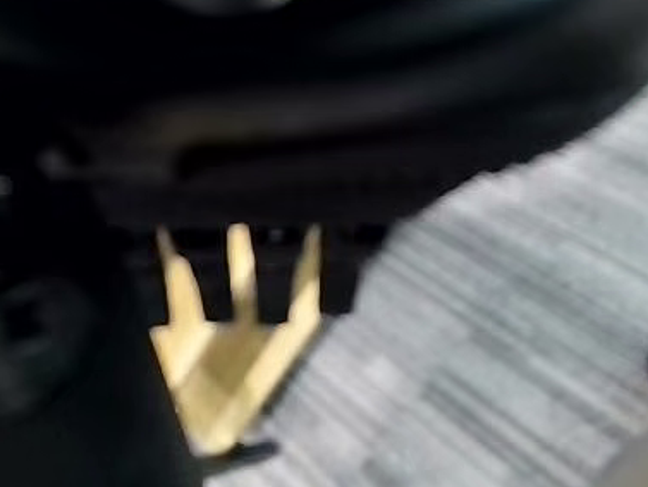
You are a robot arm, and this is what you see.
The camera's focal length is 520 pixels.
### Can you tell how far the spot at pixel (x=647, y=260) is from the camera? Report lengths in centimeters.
57cm

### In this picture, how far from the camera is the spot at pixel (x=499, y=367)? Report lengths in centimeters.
60cm

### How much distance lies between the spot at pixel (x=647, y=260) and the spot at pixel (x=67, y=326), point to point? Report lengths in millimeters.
621mm

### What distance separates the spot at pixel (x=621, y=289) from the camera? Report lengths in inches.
22in

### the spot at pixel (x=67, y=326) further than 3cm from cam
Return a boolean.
true

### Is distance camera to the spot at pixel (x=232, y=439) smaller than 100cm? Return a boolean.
true

